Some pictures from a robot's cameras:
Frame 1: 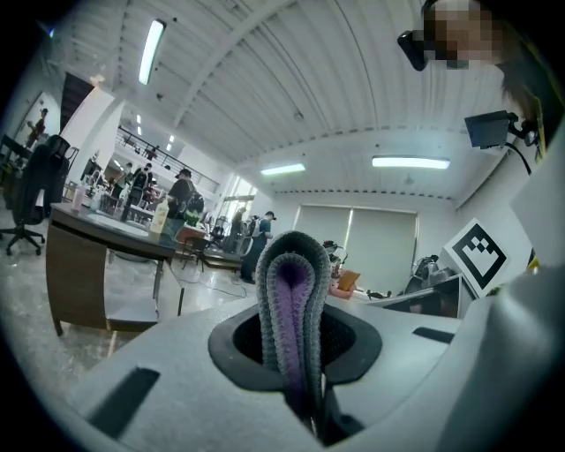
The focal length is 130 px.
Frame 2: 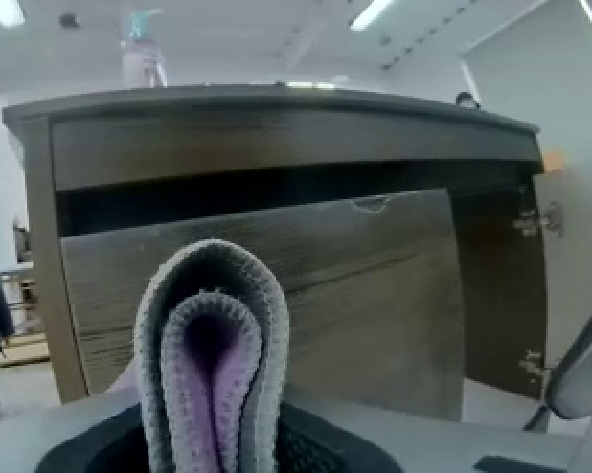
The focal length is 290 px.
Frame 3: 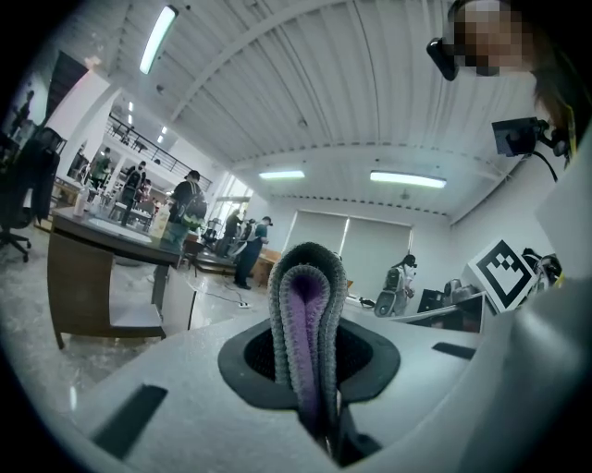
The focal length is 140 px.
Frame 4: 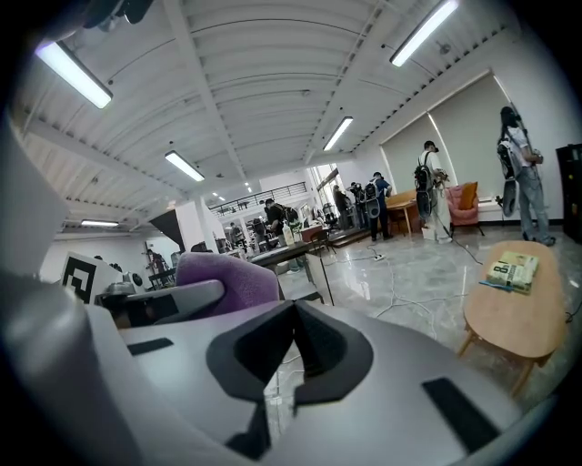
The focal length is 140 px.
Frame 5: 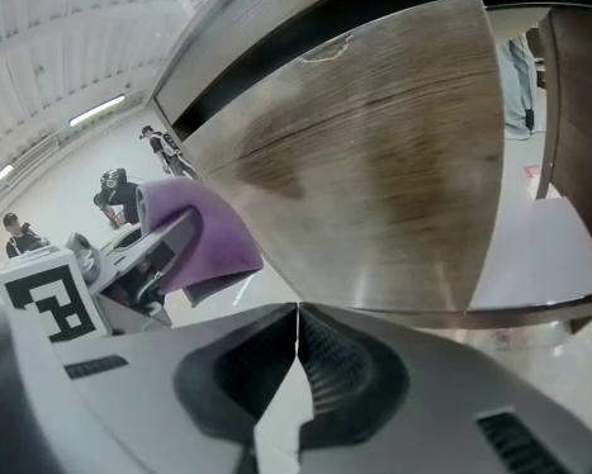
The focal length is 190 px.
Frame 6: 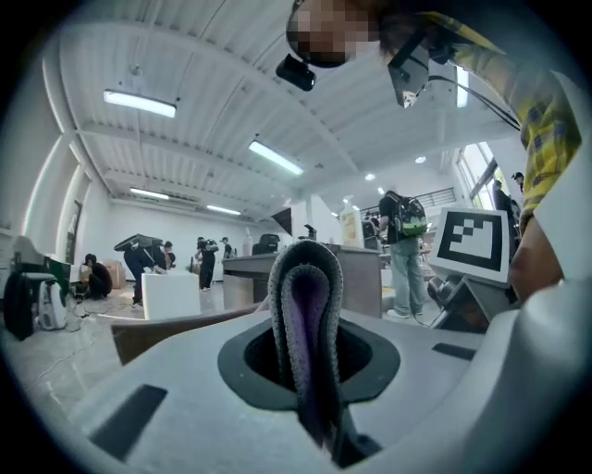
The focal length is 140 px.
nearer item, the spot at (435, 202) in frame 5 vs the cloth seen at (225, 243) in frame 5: spot at (435, 202) in frame 5
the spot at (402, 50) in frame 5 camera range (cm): 8
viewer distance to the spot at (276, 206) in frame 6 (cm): 519
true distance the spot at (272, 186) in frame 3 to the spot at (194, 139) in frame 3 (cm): 259
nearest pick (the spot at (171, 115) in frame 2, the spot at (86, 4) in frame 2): spot at (171, 115) in frame 2
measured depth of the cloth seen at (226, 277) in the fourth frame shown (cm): 15
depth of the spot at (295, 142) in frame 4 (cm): 307
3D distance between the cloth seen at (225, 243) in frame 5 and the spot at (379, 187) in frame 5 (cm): 19
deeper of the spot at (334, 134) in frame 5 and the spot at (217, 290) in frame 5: spot at (217, 290) in frame 5
